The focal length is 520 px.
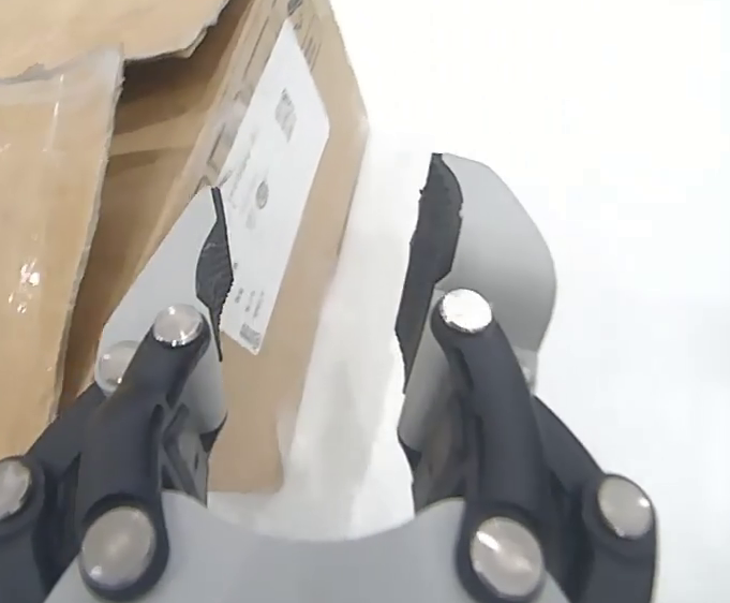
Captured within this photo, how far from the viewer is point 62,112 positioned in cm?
14.3

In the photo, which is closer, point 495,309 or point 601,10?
point 495,309

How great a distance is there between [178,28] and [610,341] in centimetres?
24.1

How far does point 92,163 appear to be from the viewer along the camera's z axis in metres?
0.14

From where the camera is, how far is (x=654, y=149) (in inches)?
11.56

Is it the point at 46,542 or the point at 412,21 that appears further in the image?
the point at 412,21

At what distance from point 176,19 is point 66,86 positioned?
4.3 centimetres

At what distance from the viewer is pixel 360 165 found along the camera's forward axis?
32.2 centimetres

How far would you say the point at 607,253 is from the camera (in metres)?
0.28

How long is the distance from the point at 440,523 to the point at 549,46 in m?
0.35

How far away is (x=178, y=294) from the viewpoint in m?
0.10

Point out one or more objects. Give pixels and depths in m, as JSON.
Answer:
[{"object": "white label", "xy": [285, 158], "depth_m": 0.216}]

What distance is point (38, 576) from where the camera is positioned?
0.06 metres

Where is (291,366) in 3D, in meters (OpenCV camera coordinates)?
(-0.038, 0.031, 0.263)

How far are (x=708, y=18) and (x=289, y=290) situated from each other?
0.32 meters

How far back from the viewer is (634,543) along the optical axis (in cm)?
7.2

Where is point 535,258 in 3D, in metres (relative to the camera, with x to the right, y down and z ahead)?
(0.031, -0.008, 0.099)

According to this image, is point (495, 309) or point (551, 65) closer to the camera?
point (495, 309)
